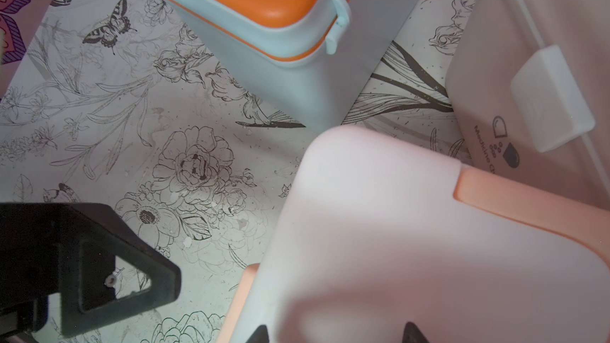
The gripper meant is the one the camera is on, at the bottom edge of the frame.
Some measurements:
In the gripper's own coordinates, how far up or down is the white latch @ column 336, row 31 from its approach axis?
(A) down 11.1 cm
(B) up 11.1 cm
=> (B) up 11.1 cm
how far is the white latch @ column 336, row 31 in front of gripper along the direction its pointing
(A) 11.7 cm
(B) 16.7 cm
=> (A) 11.7 cm
